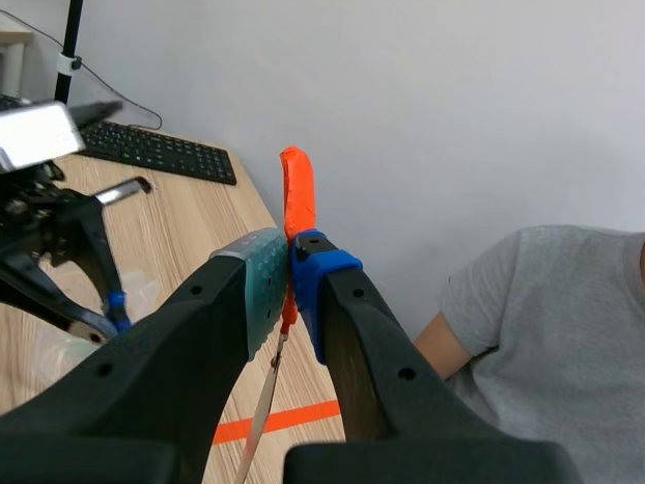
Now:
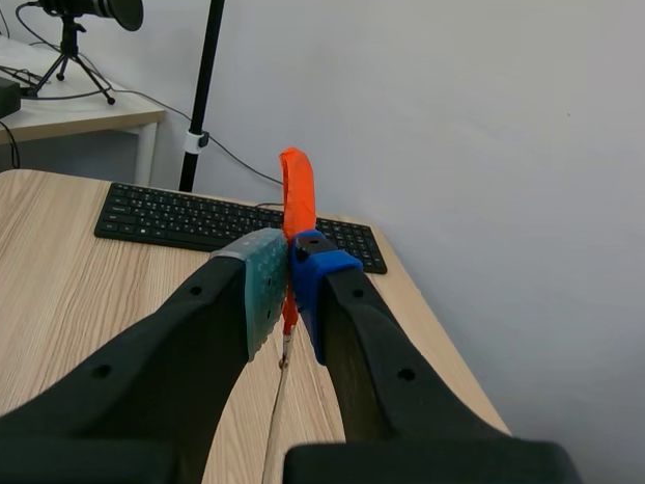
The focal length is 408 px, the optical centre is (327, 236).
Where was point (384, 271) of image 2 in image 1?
[233, 183]
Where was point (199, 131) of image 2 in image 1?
[72, 55]
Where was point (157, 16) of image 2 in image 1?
out of view
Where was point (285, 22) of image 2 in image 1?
out of view
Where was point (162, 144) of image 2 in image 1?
[30, 66]
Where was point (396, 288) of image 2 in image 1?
[243, 196]
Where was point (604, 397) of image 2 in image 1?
[395, 281]
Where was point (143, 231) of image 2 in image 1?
hidden
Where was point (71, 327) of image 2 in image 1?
out of view
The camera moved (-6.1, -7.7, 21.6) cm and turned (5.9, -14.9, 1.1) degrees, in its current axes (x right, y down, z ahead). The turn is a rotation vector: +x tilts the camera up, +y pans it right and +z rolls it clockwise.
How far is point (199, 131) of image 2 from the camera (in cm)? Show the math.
Same point in image 1: (72, 55)
Lens distortion: small
Without the rotation = (72, 55) rotated by (-5.9, 14.9, -1.1) degrees = (205, 123)
Shift in y = 123 − 131 = -8 px, too small to triangulate
Depth ≈ 66.4 cm
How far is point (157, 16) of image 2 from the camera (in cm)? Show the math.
Same point in image 1: out of view, so can't triangulate
Depth ≈ 82.6 cm
